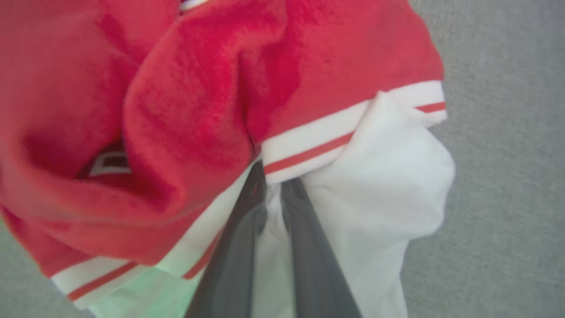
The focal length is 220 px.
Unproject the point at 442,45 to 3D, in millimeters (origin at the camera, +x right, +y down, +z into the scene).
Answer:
(81, -54, 107)

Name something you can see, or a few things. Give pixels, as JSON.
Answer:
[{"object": "garment", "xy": [194, 110]}]

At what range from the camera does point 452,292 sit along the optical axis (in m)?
0.101

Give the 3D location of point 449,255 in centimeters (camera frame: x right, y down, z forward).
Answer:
(8.1, 5.0, 10.2)

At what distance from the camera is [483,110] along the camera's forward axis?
0.344 feet

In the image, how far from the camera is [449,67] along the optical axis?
0.107 meters

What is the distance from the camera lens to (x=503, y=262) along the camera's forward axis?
0.332ft

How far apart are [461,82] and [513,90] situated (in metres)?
0.029

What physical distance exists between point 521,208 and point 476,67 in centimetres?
7.4

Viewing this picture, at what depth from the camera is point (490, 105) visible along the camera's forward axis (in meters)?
0.105

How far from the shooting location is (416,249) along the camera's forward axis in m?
0.102

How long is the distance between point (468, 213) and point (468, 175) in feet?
0.061

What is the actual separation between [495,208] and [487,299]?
0.046 metres

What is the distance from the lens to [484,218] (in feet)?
0.335

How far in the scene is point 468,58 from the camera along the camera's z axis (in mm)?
107
